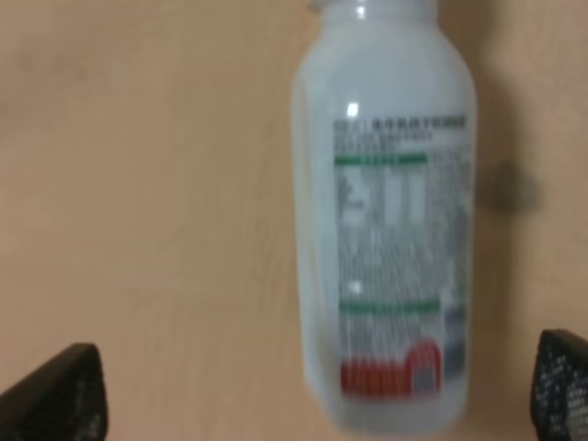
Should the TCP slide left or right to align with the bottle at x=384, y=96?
Right, no doubt.
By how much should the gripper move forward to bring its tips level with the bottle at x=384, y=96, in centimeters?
Around 6.0 centimeters forward.
